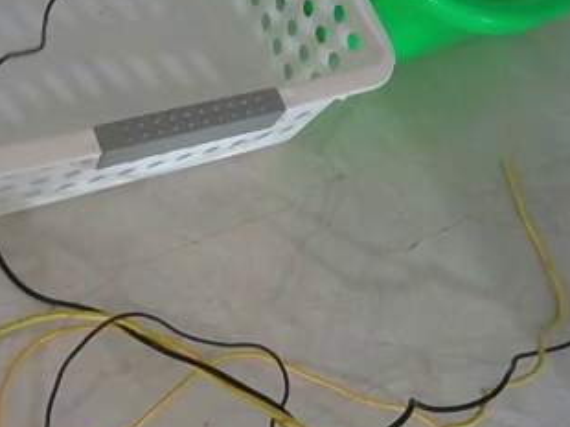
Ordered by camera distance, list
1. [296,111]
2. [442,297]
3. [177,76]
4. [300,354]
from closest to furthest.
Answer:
1. [296,111]
2. [300,354]
3. [177,76]
4. [442,297]

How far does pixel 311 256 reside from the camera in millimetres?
372

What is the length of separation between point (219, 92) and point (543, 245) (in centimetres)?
21.1

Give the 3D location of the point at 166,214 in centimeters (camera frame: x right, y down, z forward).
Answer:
(-5.7, 0.0, 34.3)

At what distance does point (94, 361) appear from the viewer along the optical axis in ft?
0.986

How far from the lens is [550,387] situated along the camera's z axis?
40.9 centimetres

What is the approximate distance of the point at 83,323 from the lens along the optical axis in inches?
11.98

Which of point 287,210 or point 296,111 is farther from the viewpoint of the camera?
point 287,210

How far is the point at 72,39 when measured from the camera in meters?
0.353

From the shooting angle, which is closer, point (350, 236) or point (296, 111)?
point (296, 111)

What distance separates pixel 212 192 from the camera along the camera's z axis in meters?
0.360

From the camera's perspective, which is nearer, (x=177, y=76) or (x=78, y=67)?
(x=78, y=67)

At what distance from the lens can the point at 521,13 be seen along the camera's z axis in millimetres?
354

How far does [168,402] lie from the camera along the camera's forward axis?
30.9 cm

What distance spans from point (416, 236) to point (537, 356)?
9.3 cm

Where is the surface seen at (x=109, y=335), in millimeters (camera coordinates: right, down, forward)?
(-77, 54, 308)

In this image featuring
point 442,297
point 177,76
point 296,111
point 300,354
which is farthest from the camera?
point 442,297

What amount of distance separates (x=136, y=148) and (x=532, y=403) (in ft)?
0.862

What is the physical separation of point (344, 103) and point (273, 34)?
0.204ft

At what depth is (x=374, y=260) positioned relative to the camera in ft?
1.275

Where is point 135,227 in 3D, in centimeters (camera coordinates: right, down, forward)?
(-7.0, 0.6, 33.3)

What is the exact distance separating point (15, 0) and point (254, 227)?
6.38 inches

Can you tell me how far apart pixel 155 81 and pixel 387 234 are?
0.478ft
